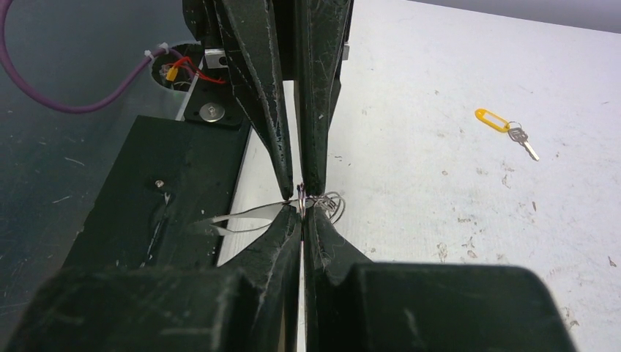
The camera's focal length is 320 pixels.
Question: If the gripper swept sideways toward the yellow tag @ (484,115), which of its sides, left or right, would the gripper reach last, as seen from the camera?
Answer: right

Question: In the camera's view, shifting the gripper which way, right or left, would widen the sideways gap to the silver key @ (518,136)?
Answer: left

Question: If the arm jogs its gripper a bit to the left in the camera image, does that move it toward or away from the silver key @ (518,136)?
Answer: away from

